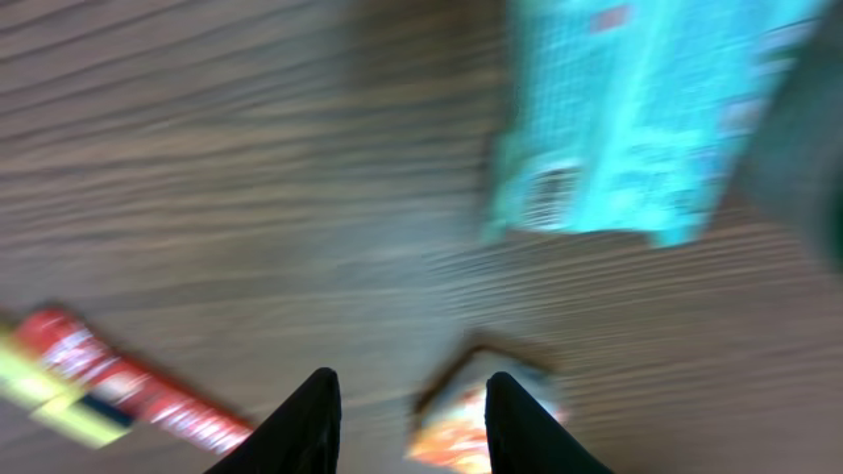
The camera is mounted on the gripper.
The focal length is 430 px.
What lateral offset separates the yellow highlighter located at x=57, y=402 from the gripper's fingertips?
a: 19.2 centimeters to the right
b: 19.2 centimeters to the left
b: 19.2 centimeters to the left
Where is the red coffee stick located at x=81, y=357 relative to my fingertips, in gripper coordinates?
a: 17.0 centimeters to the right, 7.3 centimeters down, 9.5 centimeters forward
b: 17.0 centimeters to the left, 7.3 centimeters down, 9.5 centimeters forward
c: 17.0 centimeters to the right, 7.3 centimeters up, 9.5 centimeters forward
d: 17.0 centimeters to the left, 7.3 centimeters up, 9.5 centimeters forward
b: 17.0 centimeters to the left, 7.3 centimeters down, 9.5 centimeters forward
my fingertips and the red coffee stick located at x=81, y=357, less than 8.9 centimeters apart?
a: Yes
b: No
b: No
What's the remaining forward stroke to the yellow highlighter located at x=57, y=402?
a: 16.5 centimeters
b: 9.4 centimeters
b: 9.4 centimeters
